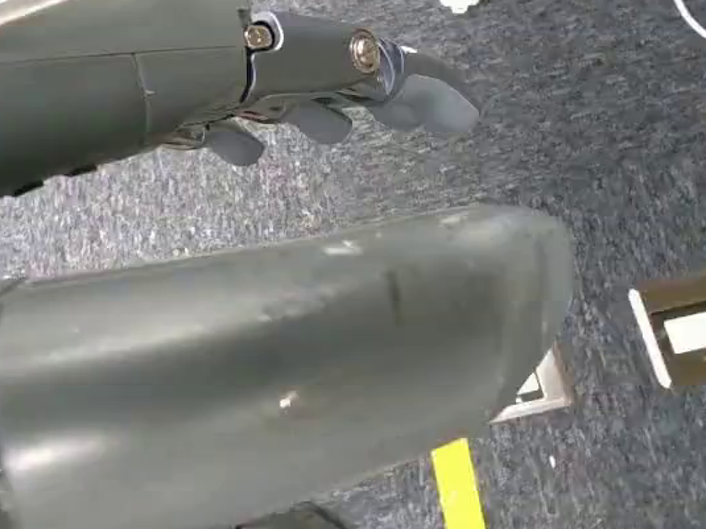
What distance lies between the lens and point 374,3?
830mm

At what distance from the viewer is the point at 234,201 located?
2.632ft

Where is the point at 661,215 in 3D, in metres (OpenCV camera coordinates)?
(0.366, -0.058, 0.691)

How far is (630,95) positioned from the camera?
730mm

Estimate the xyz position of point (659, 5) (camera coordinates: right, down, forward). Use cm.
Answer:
(39.6, -33.6, 75.0)

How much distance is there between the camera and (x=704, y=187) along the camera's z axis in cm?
69.0

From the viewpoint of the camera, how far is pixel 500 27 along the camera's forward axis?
78.3 cm

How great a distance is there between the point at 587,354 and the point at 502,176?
0.793 ft

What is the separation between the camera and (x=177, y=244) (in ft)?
2.636

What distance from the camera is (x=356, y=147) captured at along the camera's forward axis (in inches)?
30.92

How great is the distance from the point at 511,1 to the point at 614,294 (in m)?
0.422

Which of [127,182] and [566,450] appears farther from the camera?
[127,182]

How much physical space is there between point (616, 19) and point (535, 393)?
499 mm

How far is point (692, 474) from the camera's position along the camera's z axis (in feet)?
2.060

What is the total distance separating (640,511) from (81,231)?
82.0 cm

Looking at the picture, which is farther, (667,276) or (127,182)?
(127,182)

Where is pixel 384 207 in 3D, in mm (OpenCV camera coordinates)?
(41, -76, 759)

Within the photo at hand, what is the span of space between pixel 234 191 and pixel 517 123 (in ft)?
1.305

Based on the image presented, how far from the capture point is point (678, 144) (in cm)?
70.6

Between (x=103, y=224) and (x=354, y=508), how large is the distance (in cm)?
54.0

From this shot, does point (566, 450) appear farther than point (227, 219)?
No
